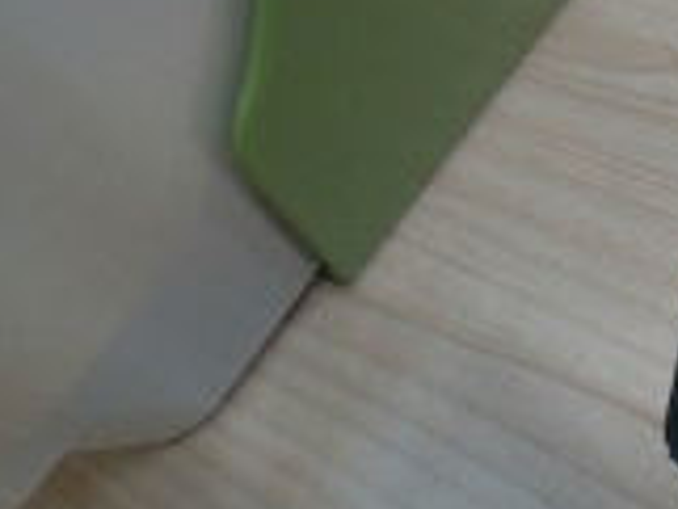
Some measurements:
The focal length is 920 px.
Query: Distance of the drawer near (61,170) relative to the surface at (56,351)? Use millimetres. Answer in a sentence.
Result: The real-world distance between the surface at (56,351) and the drawer near (61,170) is approximately 25mm.
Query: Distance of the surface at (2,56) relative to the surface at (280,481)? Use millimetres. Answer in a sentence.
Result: The real-world distance between the surface at (280,481) and the surface at (2,56) is approximately 106mm.
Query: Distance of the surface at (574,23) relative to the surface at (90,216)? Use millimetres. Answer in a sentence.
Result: The real-world distance between the surface at (90,216) and the surface at (574,23) is approximately 177mm.
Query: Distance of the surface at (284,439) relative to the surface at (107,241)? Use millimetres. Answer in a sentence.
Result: The real-world distance between the surface at (107,241) and the surface at (284,439) is approximately 78mm.
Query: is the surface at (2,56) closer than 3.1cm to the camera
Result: no
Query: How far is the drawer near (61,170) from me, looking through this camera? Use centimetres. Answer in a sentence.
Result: The camera is separated from the drawer near (61,170) by 8.8cm.
